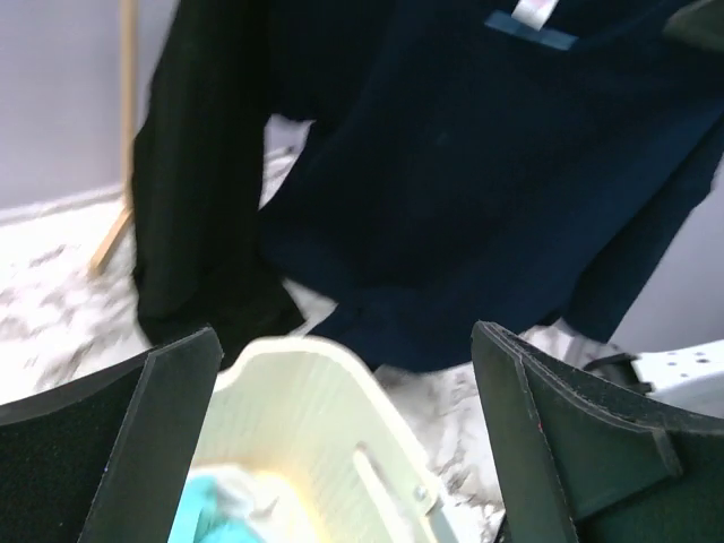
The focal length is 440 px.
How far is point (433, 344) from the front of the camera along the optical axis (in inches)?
20.58

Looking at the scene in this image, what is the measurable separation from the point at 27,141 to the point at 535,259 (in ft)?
2.162

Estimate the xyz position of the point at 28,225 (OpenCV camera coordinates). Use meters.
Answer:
(-0.458, -0.070, 0.595)

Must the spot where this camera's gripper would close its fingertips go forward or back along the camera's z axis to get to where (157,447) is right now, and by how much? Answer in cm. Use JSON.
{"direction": "back", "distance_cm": 4.6}

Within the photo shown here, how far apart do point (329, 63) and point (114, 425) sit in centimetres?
41.7

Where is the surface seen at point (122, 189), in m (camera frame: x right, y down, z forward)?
(-0.399, -0.144, 0.721)

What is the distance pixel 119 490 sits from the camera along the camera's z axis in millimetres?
88

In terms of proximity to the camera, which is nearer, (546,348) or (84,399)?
(84,399)

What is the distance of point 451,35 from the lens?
1.198ft

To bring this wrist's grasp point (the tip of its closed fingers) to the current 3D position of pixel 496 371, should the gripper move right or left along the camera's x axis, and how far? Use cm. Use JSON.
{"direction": "right", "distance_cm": 4.3}

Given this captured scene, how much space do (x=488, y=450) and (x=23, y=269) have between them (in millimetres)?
621

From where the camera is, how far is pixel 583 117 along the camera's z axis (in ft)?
1.208

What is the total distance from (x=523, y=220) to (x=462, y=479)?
0.307 m

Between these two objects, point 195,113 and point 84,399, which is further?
point 195,113

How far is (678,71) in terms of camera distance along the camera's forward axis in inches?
12.98

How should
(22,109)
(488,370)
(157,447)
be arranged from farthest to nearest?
(22,109)
(488,370)
(157,447)

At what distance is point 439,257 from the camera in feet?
1.660

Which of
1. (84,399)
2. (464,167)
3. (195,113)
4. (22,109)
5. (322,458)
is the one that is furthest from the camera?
(22,109)

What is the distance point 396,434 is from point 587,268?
0.926 ft

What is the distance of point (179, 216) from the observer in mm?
356

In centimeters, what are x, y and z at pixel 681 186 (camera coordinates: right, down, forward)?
(27.1, -7.9, 37.7)

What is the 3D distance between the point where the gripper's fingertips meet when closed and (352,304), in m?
0.480

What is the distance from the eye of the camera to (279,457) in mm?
407

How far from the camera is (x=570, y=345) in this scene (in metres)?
0.799

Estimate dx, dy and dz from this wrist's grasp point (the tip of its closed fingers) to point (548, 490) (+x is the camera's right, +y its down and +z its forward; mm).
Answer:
(45, 25, -59)

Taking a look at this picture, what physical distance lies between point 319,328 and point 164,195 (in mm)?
308

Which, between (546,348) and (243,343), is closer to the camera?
(243,343)
